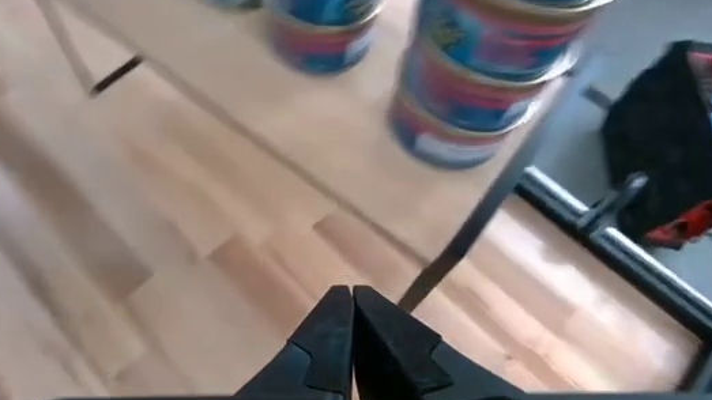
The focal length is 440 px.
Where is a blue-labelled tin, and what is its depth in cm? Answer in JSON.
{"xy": [326, 3], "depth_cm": 26.9}
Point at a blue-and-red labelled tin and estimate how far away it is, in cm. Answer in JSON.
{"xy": [323, 49], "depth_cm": 30.0}
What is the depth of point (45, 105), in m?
0.472
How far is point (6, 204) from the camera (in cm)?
41.8
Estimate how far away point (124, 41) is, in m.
0.330
